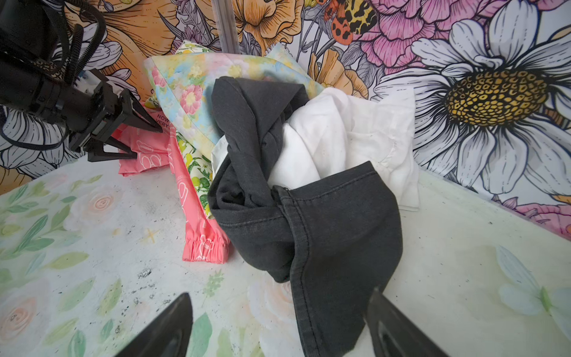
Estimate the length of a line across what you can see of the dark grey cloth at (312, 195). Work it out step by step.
True size ≈ 17.5 cm
Edge pixels: (235, 246), (359, 165)
Size in the image = sqrt((359 - 235)^2 + (246 - 165)^2) = 148 px
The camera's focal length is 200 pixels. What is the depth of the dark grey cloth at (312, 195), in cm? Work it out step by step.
Distance = focal length * true size / size in the image = 200 * 17.5 / 148 = 23.6 cm
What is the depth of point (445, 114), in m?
0.341
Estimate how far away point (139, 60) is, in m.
0.500
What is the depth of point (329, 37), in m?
0.416
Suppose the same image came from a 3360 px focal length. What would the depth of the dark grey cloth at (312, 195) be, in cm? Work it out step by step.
Distance = focal length * true size / size in the image = 3360 * 17.5 / 148 = 397.3 cm
